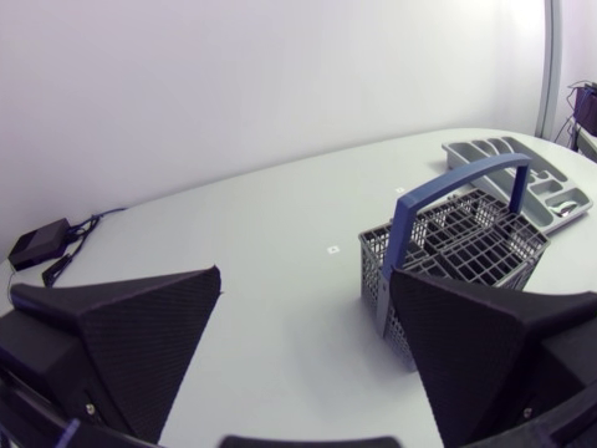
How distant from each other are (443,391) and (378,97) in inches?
32.52

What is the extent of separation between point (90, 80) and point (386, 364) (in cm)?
83.0

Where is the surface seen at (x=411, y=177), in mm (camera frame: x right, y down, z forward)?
(271, -110, 636)

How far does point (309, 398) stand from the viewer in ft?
0.942

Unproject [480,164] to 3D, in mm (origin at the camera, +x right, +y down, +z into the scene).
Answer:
(173, -53, 223)

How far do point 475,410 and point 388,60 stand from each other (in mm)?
847

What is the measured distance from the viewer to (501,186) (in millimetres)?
533

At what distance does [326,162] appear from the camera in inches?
29.34

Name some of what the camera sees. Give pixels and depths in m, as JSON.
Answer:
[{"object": "basket", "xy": [458, 243], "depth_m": 0.283}, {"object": "organizer", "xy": [545, 187], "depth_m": 0.473}]

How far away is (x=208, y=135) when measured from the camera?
0.677 m

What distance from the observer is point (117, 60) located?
19.17 inches

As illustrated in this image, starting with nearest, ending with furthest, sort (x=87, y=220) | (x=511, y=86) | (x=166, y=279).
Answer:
(x=166, y=279)
(x=87, y=220)
(x=511, y=86)

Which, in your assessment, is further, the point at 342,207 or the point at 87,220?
the point at 87,220

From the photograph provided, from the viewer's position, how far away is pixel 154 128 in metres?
0.622

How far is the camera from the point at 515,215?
296 mm

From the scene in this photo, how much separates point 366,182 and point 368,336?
394 mm

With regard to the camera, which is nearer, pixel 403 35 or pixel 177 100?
pixel 177 100

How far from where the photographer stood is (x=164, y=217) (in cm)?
64.0
